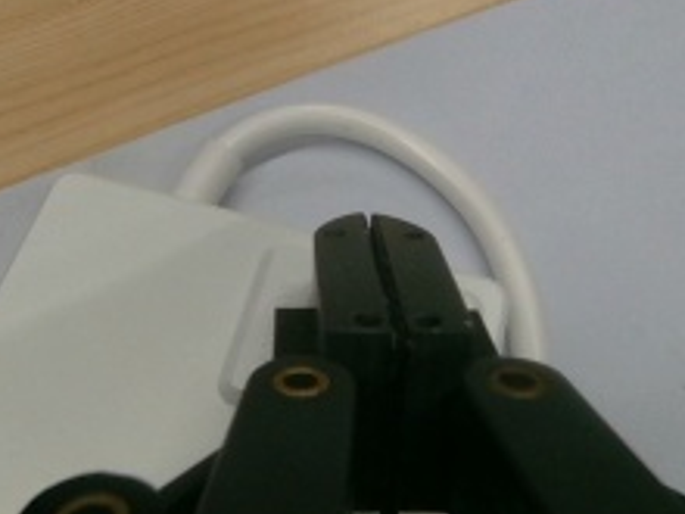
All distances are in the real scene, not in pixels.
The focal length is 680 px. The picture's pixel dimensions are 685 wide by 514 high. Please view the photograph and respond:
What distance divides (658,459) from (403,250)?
76 mm

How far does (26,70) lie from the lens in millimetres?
189

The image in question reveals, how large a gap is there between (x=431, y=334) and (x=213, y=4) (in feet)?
0.528

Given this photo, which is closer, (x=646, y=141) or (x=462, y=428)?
(x=462, y=428)

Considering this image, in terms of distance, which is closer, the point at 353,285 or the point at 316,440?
the point at 316,440

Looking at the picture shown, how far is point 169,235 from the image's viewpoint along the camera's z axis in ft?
0.390

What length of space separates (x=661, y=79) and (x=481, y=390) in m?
0.135

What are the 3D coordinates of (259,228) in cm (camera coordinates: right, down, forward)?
(-1.5, -0.5, 12.1)

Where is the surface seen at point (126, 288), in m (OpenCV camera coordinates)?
(-0.037, 0.005, 0.114)

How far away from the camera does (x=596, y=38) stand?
0.178 metres

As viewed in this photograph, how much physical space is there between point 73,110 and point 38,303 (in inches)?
3.57

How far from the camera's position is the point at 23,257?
0.116 metres

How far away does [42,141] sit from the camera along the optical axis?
7.07 inches

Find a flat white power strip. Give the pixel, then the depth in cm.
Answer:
[110, 331], 11.1 cm

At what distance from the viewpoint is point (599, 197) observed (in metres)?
0.159

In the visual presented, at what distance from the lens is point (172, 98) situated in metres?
0.189

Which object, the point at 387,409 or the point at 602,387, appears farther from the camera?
the point at 602,387

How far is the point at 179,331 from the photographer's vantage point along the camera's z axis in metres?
0.112
